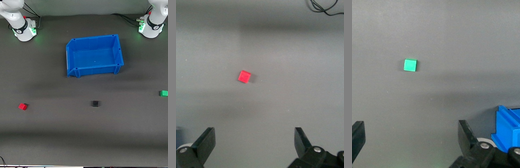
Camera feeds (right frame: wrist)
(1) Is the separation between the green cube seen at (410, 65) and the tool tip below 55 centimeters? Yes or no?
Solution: Yes
